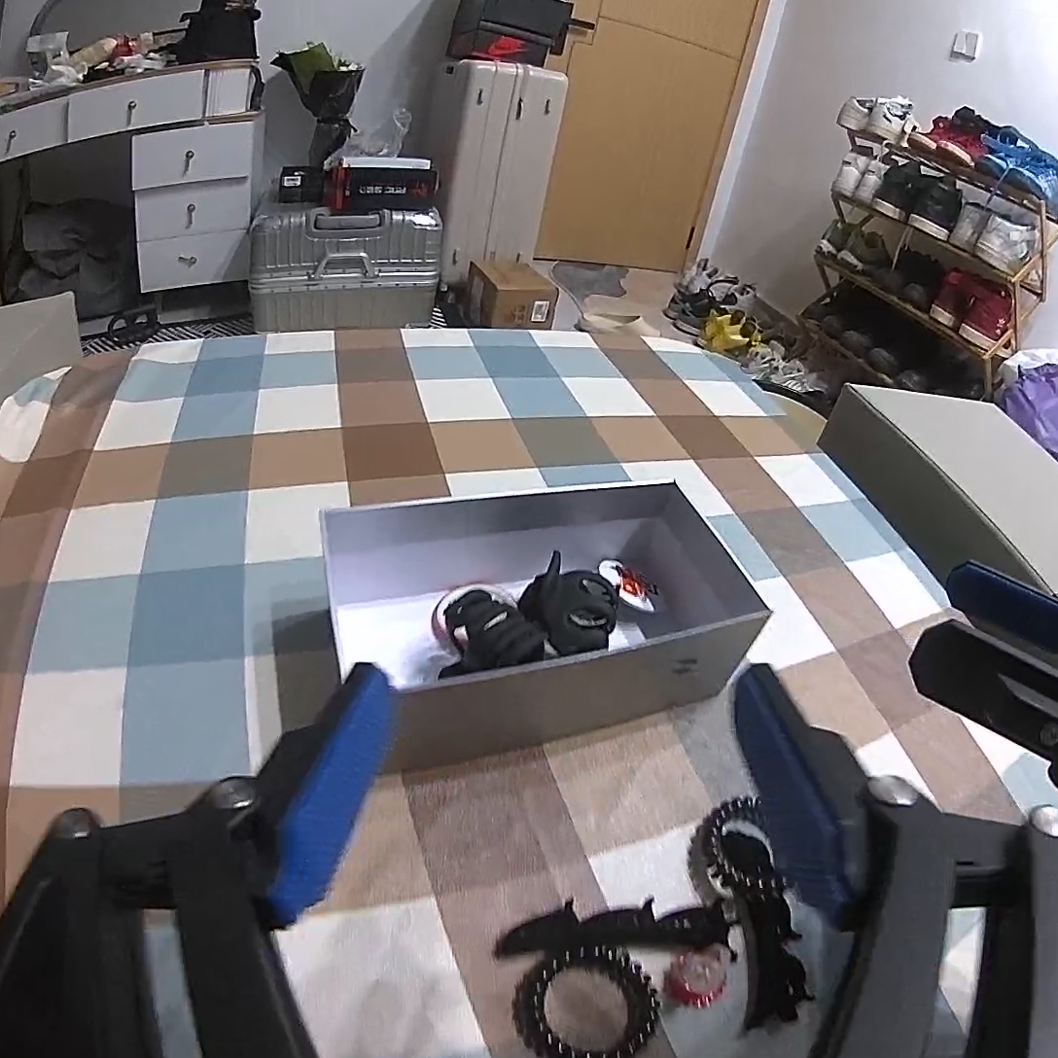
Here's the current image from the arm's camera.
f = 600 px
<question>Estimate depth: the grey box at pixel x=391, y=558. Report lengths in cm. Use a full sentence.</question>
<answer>The z-distance from the camera to the grey box at pixel x=391, y=558 is 27.4 cm.</answer>
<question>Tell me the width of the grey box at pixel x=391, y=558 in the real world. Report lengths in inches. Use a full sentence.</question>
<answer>The true width of the grey box at pixel x=391, y=558 is 4.5 in.</answer>
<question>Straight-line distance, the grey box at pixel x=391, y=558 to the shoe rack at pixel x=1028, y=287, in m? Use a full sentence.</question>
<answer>The 3D distance between the grey box at pixel x=391, y=558 and the shoe rack at pixel x=1028, y=287 comes to 1.611 m.</answer>
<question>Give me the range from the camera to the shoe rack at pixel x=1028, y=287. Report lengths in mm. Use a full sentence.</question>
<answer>In camera coordinates, the shoe rack at pixel x=1028, y=287 has a depth of 1080 mm.</answer>
